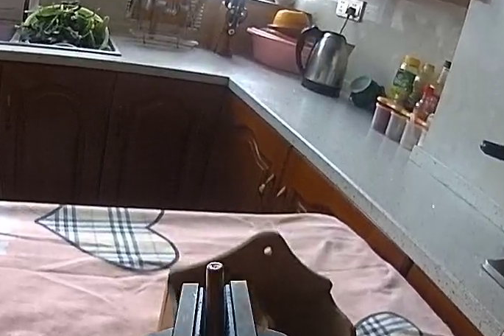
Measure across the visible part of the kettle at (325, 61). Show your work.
Physical size: about 19.2 cm
Edge pixels: (296, 52), (346, 68)
Size in pixels = sqrt((346 - 296)^2 + (68 - 52)^2) = 52 px
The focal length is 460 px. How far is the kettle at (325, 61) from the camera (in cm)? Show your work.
Distance from the camera = focal length * physical size / size in pixels = 460 * 19.2 / 52 = 169.8 cm
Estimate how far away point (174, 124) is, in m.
1.475
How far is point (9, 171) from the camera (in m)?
1.381
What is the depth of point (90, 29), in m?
1.466
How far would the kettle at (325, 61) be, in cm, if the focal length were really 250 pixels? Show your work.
Distance from the camera = focal length * physical size / size in pixels = 250 * 19.2 / 52 = 92.3 cm
